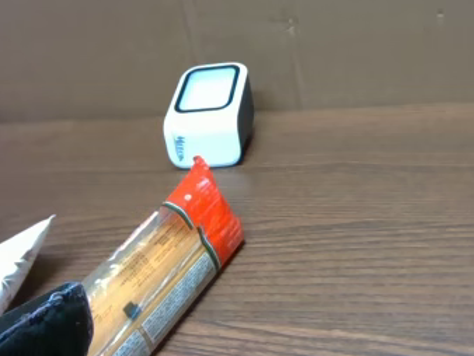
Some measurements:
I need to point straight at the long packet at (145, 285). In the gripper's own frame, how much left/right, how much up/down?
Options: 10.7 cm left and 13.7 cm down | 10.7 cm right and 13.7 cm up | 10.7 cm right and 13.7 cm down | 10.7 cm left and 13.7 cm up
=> 10.7 cm left and 13.7 cm down
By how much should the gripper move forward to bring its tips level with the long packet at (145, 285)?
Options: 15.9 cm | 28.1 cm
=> 15.9 cm
